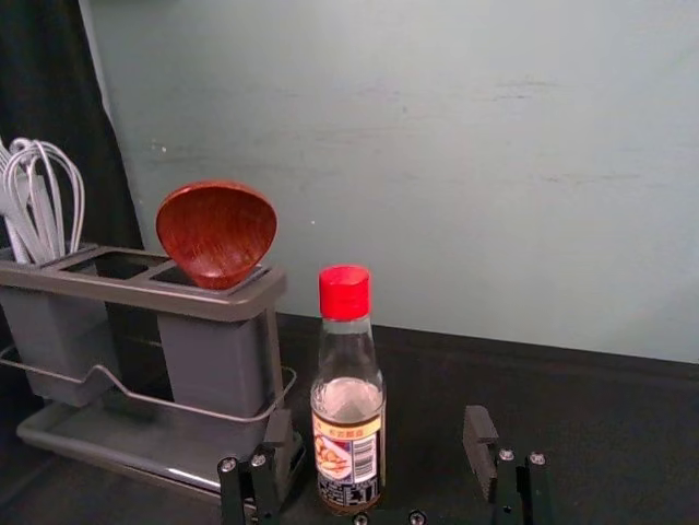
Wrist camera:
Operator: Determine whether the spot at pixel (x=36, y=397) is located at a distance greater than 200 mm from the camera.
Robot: yes
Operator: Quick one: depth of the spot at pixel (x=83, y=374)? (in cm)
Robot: approx. 33.3 cm
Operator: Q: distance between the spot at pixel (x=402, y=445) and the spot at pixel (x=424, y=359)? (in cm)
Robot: approx. 13.3 cm
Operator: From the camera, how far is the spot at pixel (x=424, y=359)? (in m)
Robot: approx. 0.474 m
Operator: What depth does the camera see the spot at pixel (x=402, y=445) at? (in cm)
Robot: approx. 35.5 cm
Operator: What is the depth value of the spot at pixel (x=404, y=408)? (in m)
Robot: approx. 0.400 m
